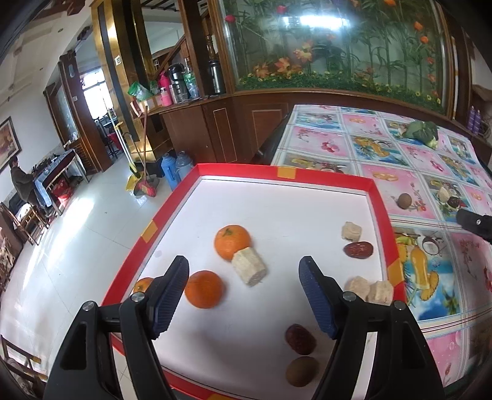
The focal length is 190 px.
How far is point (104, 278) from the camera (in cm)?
106.9
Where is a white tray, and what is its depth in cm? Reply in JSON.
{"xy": [307, 202], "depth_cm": 23.0}
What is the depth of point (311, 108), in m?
0.545
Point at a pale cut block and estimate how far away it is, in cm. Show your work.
Pixel: (249, 266)
Opposite edges: (237, 274), (261, 258)
Size in pixels = √((261 − 237)² + (274 − 258)²) = 29 px
Physical size ≈ 2.4 cm
Depth = focal length × physical size ÷ size in pixels = 190 × 2.4 ÷ 29 = 15.7 cm
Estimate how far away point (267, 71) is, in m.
1.093
